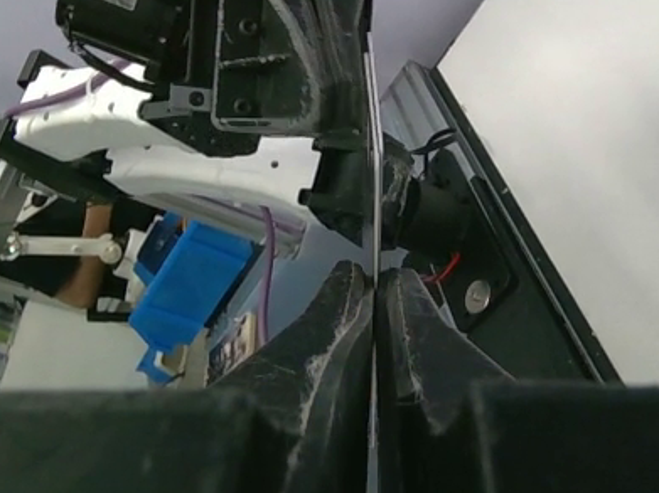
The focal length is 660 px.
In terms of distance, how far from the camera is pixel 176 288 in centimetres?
103.6

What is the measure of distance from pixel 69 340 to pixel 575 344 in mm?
2360

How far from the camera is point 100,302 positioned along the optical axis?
1.647 m

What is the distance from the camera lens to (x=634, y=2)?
1.591 feet

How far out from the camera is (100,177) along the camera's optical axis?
588mm

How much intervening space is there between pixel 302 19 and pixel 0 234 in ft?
2.957

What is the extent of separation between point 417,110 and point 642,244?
0.369 m

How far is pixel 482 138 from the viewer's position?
2.002 ft

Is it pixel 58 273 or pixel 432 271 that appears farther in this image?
pixel 58 273

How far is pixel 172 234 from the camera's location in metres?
1.032

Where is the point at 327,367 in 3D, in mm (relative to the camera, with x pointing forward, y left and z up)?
(85, 0, -15)

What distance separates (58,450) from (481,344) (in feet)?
1.671

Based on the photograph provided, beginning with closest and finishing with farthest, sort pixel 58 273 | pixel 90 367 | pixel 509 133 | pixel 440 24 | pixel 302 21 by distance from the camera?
1. pixel 302 21
2. pixel 509 133
3. pixel 440 24
4. pixel 58 273
5. pixel 90 367

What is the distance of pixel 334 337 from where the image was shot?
3.81 inches

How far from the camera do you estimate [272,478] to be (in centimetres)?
4.4

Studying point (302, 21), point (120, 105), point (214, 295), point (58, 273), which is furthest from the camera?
point (58, 273)

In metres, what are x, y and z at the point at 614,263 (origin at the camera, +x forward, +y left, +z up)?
(0.430, -0.191, -0.012)

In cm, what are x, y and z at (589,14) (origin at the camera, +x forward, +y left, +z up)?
(53.0, -22.0, 19.7)

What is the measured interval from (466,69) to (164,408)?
0.689 meters

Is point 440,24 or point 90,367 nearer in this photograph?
point 440,24

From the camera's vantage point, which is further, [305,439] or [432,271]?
[432,271]

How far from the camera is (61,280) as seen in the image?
1.598m

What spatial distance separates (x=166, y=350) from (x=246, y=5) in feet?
3.131
